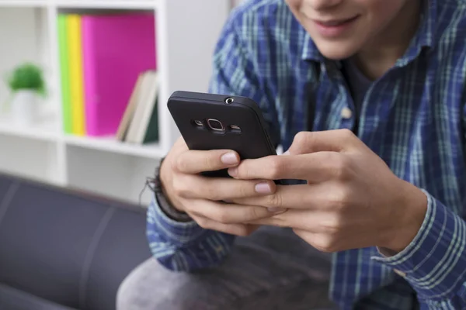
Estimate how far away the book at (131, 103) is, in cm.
172.7
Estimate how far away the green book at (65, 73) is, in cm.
178.0
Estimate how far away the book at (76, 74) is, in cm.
176.1
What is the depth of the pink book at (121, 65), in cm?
174.8
